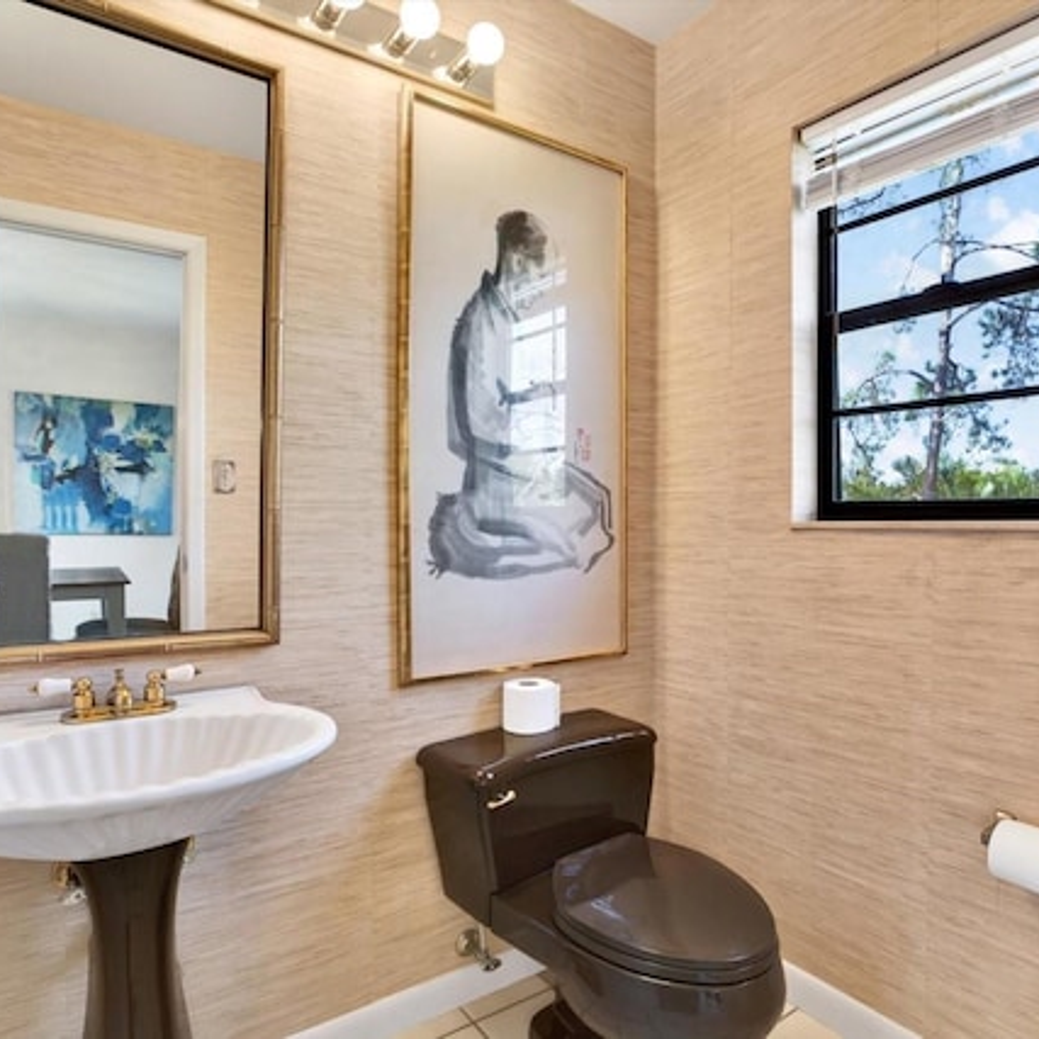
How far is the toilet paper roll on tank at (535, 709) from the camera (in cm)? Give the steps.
Edges: (501, 706), (561, 706)
Real span ≈ 14.7 cm
Span in pixels = 561 − 501 = 60 px
Focal length ≈ 730 px
Distance from the camera = focal length × real span / span in pixels = 730 × 14.7 / 60 = 178.8 cm
